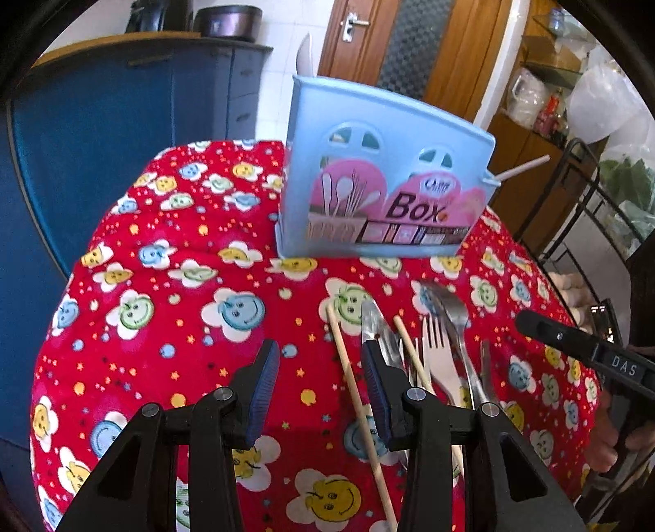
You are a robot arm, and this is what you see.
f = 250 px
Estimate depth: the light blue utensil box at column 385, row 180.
6.0 inches
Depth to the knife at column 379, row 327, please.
6.4 inches
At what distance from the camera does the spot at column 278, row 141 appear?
13.4 inches
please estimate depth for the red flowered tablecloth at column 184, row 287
6.1 inches
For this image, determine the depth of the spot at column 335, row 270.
7.2 inches
